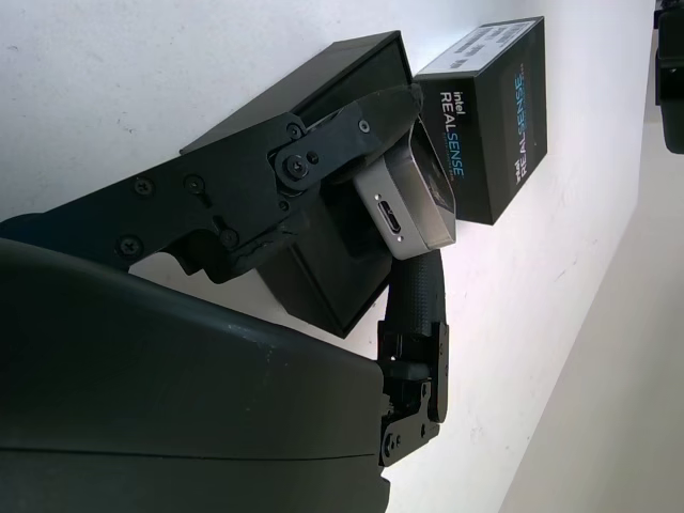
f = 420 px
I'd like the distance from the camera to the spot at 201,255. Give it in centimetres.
9 centimetres or so.
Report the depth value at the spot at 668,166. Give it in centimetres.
It's 95 centimetres away.
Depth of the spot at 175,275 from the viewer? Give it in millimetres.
The depth is 159 millimetres.
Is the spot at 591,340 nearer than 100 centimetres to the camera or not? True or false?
true
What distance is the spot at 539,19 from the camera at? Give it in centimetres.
I'd estimate 25 centimetres.
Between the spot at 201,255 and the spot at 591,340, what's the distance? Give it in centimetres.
Approximately 81 centimetres.
